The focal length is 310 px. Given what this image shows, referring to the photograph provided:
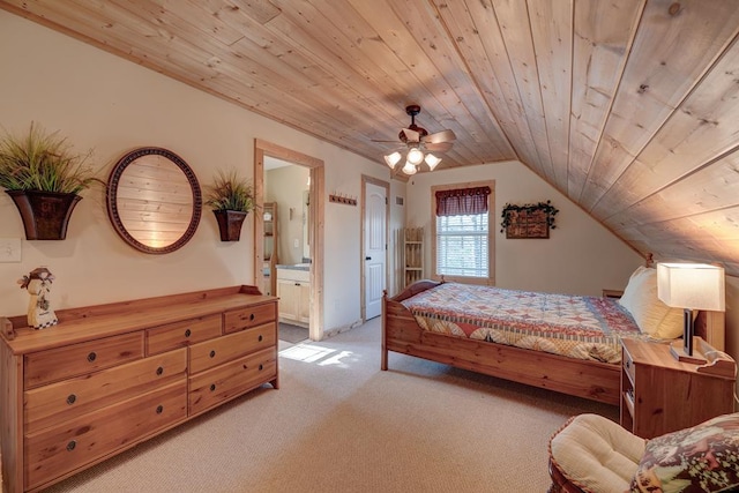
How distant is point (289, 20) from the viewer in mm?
1758

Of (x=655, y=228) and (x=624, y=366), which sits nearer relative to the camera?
(x=624, y=366)

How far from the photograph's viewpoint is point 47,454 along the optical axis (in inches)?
62.0

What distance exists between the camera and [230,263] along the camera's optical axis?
2.96 m

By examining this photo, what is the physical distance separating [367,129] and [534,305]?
103 inches

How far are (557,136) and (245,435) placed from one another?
308 cm

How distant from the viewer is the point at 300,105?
2988 mm

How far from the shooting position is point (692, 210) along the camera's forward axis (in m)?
1.62

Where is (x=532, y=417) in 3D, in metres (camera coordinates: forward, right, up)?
(2.39, 1.25, -1.30)

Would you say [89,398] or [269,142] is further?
[269,142]

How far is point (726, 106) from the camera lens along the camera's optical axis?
33.1 inches

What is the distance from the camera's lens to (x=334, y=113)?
125 inches

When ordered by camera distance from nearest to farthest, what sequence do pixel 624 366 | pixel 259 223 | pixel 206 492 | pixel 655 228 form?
pixel 206 492 → pixel 624 366 → pixel 655 228 → pixel 259 223

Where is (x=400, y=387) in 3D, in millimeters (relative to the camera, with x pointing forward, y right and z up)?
(2857, 280, -1287)

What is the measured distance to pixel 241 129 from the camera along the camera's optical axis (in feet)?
10.0

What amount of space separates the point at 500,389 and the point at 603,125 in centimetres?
228

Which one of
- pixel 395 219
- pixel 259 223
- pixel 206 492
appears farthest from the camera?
pixel 395 219

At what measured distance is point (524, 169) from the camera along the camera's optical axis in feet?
16.0

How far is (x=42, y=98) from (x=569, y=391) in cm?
402

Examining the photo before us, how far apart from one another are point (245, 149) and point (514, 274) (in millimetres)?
4248

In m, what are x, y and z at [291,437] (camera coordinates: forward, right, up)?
(2.14, -0.53, -1.30)

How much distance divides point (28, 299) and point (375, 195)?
13.4ft

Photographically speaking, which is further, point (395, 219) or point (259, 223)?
point (395, 219)
